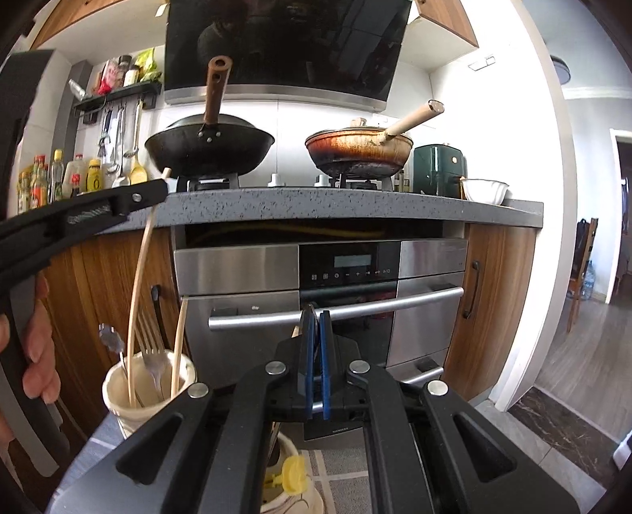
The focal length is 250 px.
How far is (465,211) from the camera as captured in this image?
44.0 cm

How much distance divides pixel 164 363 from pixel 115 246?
0.258 m

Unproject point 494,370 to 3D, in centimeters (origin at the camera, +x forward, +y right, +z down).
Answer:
(69.1, 68.8, 43.2)

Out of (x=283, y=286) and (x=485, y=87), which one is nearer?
(x=283, y=286)

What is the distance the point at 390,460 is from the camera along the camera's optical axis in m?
0.041

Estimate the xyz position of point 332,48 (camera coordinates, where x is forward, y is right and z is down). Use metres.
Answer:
(0.670, 0.062, -0.767)

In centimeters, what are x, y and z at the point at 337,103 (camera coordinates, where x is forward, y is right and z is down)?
(87.0, 8.7, -63.0)

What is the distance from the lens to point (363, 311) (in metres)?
0.393

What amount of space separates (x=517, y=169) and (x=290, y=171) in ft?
2.897

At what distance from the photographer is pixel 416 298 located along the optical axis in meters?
0.424

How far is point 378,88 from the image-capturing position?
81.8 cm

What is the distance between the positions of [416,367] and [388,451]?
1.915 ft

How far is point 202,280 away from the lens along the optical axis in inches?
14.04

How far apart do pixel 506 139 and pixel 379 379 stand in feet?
3.426

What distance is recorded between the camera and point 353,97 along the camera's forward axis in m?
0.840

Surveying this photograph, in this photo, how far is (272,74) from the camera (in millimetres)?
713

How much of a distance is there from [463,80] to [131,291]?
1396mm

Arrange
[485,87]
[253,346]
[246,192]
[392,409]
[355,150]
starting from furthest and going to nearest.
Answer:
[485,87] > [355,150] > [253,346] > [246,192] > [392,409]

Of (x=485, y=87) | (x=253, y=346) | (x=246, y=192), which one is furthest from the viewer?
(x=485, y=87)

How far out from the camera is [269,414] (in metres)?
0.063

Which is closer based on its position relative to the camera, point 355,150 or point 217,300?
point 217,300
